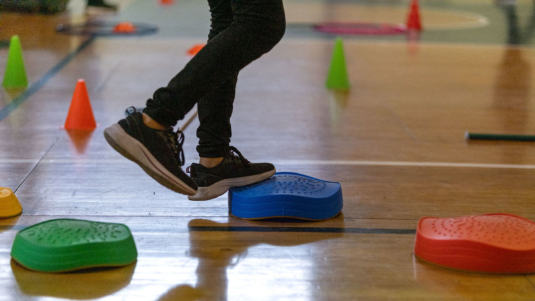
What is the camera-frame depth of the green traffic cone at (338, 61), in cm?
700.8
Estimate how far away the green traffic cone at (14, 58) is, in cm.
655.9
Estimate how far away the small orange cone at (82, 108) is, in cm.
512.1
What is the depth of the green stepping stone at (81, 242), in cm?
256.1
